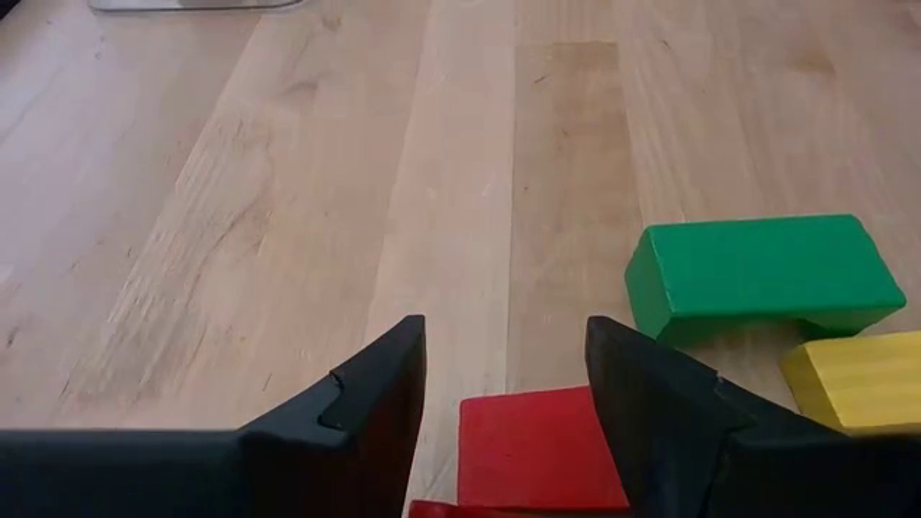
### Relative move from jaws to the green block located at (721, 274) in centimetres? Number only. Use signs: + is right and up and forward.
(5.9, 1.0, 2.1)

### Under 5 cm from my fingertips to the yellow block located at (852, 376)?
no

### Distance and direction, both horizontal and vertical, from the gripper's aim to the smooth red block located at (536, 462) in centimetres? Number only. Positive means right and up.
(0.8, -3.4)

